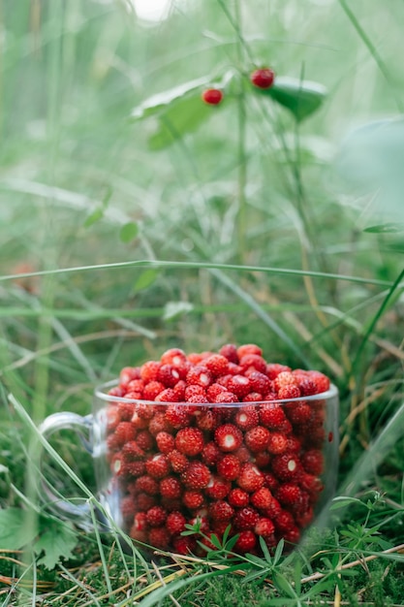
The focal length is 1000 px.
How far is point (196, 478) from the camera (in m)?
0.399
